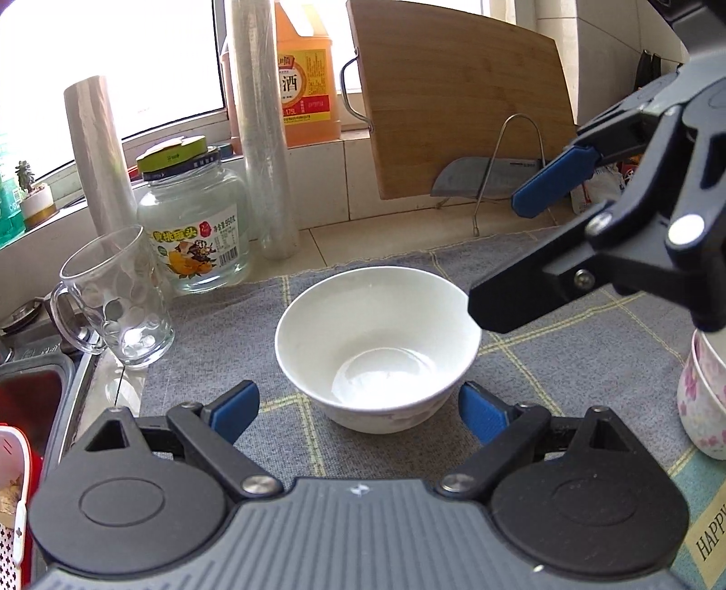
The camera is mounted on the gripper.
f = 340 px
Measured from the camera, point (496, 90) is thirty-five centimetres away.
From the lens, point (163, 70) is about thirty-six centimetres away.
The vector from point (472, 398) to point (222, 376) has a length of seventeen centimetres.
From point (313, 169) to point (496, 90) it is twenty-six centimetres.
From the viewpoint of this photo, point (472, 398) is twelve centimetres away.
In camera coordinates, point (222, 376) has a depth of twenty-two centimetres.
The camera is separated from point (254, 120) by twenty-eight centimetres.
